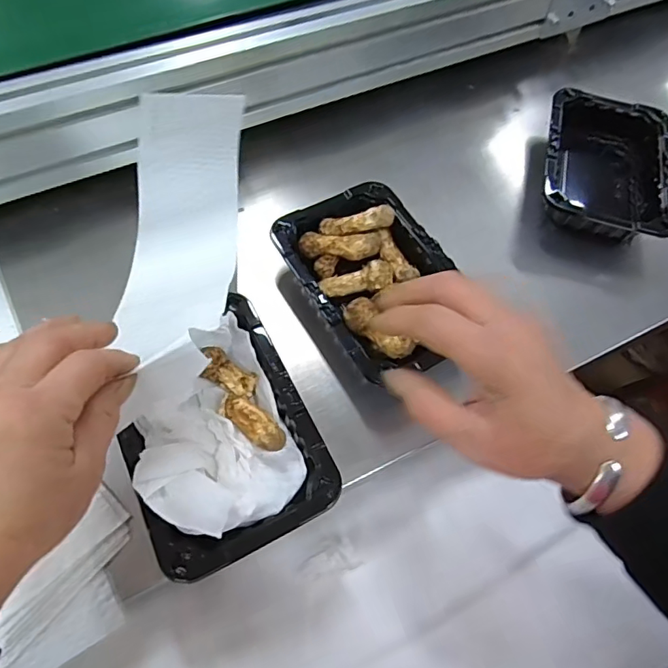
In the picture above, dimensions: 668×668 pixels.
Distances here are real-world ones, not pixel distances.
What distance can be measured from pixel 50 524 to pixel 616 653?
36.0 cm

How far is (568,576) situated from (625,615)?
0.040 metres

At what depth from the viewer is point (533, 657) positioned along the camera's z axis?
1.100 feet

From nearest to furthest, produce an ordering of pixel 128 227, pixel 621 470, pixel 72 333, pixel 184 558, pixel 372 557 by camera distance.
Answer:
pixel 621 470, pixel 72 333, pixel 184 558, pixel 372 557, pixel 128 227

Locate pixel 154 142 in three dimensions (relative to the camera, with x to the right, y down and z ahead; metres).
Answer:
(-0.169, -0.181, 0.465)

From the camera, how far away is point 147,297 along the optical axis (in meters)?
0.414

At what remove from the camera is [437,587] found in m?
0.374

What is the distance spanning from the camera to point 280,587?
0.387 metres

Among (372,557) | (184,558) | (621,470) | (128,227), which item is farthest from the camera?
(128,227)

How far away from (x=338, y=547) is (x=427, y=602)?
0.080 m

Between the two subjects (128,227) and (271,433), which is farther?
(128,227)

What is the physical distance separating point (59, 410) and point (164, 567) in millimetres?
132

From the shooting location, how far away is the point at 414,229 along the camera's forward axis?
17.63 inches

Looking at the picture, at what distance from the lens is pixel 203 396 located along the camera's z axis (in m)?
0.391

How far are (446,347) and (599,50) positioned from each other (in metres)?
0.631

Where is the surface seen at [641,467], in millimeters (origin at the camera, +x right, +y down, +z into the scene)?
(156, 68, 250)

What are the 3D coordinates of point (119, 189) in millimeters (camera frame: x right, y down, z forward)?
(-221, -149, 508)

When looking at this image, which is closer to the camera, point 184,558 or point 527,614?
point 184,558

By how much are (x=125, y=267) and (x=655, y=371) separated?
1004 mm

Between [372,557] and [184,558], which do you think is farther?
[372,557]

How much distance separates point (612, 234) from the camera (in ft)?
1.629

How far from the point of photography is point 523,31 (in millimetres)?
577

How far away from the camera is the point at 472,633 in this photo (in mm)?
350
